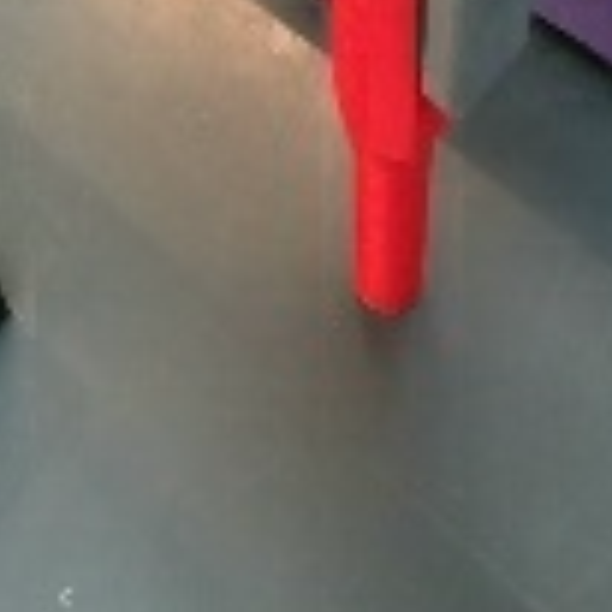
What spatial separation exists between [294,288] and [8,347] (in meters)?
0.060

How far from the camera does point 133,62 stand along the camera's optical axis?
0.737 feet

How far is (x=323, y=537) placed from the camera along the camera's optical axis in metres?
0.179

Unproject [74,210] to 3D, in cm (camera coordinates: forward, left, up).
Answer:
(20.9, 5.2, 1.6)

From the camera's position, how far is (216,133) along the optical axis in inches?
8.49

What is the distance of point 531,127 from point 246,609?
103 mm

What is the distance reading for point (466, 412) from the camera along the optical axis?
0.614 ft

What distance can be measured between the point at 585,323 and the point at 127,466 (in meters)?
0.096

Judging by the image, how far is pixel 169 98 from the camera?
0.723 ft

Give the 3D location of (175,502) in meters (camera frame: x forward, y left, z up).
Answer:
(0.183, 0.025, -0.028)

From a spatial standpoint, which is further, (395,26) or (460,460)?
(460,460)

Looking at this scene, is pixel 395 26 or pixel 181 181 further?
pixel 181 181

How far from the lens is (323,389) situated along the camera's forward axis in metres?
0.190

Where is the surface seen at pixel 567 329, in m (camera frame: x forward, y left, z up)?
(0.193, -0.055, -0.004)

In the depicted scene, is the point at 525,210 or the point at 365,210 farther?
the point at 525,210

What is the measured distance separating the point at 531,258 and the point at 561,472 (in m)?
0.037

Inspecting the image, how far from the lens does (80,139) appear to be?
21.7 cm

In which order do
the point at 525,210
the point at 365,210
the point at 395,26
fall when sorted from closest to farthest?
the point at 395,26
the point at 365,210
the point at 525,210

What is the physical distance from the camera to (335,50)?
14.9 cm

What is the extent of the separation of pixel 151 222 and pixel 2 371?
39 millimetres

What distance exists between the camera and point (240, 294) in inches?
7.86

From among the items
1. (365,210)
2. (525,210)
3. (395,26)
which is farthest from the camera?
(525,210)
